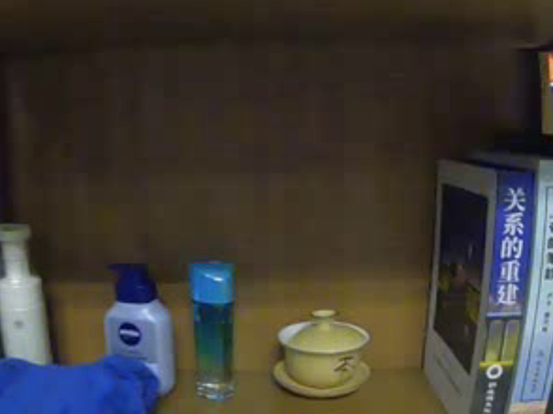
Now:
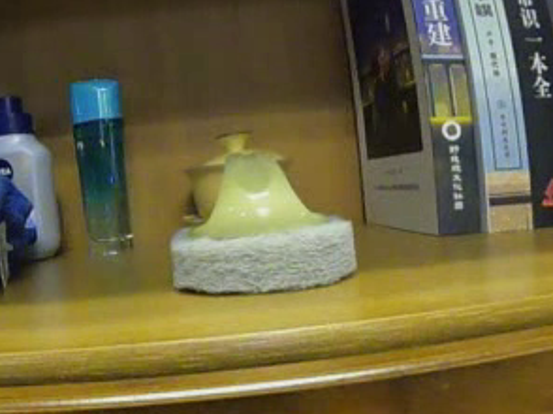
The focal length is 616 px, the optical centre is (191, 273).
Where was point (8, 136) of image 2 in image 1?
[137, 304]
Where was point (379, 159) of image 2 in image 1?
[440, 337]
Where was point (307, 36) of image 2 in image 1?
[403, 199]
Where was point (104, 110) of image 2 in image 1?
[220, 294]
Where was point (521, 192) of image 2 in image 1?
out of view
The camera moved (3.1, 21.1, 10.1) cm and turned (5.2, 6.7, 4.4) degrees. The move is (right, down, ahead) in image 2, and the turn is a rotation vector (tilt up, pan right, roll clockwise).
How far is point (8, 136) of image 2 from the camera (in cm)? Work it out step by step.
In image 1: (137, 304)
Lens distortion: too large to triangulate
Depth ≈ 45.7 cm
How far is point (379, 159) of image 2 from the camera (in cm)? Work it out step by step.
In image 1: (440, 337)
Lens distortion: too large to triangulate
Depth ≈ 46.7 cm
